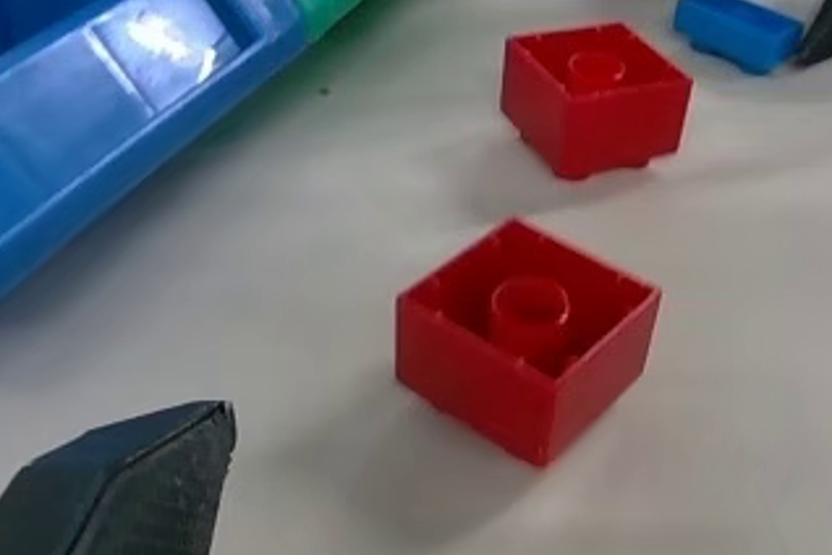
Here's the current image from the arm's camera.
width of the red block at (527, 336) in scene (meters) = 0.038
the red block at (527, 336) distance from lens (meters) = 0.165
